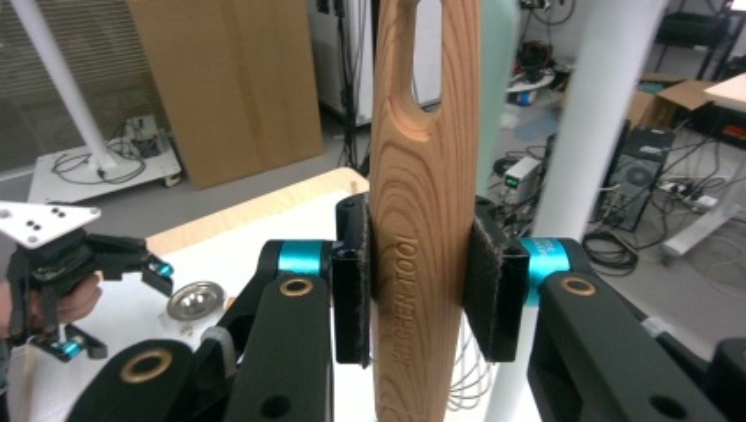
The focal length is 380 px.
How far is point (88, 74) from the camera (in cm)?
205.4
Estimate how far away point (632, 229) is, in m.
1.58
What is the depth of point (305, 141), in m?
2.14
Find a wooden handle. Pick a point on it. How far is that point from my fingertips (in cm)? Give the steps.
Where the fingertips would meet: pixel (403, 232), depth ≈ 11.2 cm
Wooden handle: pixel (423, 155), depth ≈ 8.0 cm
Forward = object depth - fingertip depth = 8.0 - 11.2 = -3.2 cm
Right of the fingertips ≈ 0.2 cm
Down from the fingertips ≈ -1.8 cm
Distance = sqrt(forward^2 + right^2 + down^2) = sqrt((-3.2)^2 + 0.2^2 + (-1.8)^2) = 3.7 cm
